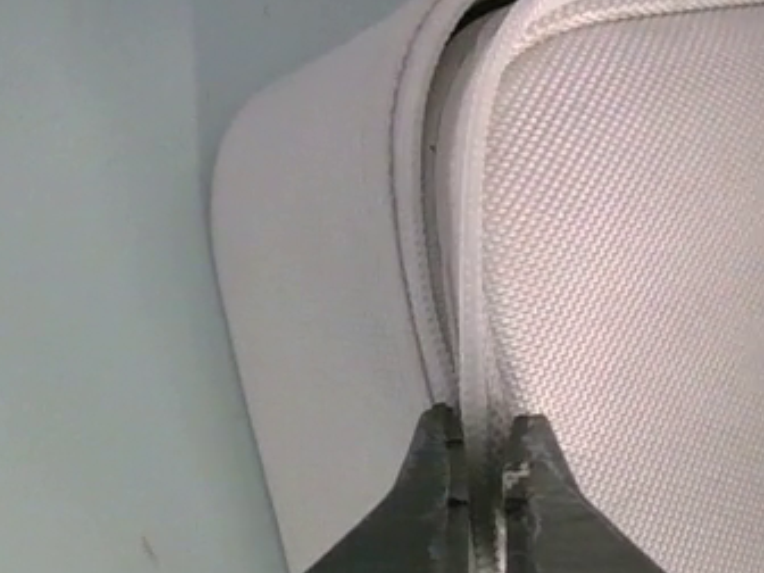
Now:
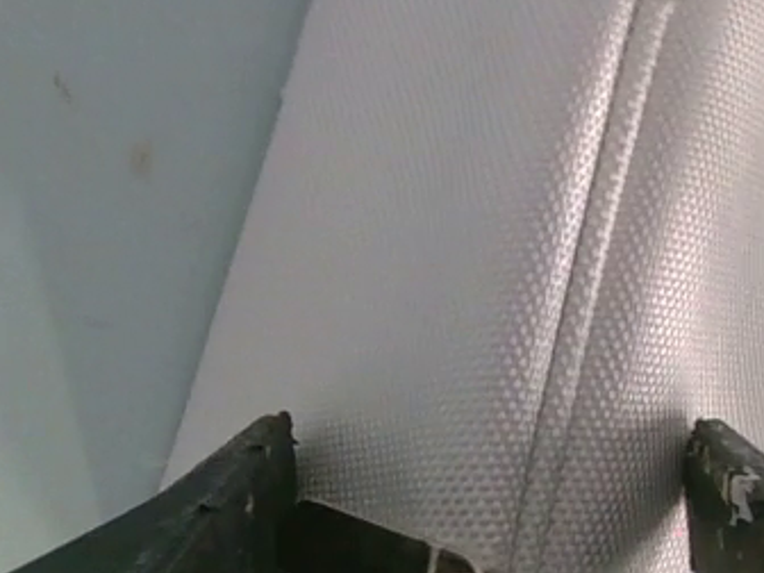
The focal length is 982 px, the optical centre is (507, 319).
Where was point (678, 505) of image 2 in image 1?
moved
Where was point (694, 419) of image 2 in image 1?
moved
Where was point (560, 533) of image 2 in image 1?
out of view
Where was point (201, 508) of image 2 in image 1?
on the gripper
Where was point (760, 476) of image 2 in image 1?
on the gripper
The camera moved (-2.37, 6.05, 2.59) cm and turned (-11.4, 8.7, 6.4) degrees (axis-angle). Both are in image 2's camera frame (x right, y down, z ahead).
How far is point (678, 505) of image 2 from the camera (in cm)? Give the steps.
Match in image 1: it moved, so can't triangulate
Depth by eye ~ 14.1 cm
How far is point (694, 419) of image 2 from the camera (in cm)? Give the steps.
Match in image 1: it moved, so can't triangulate
Depth by eye ~ 14.2 cm
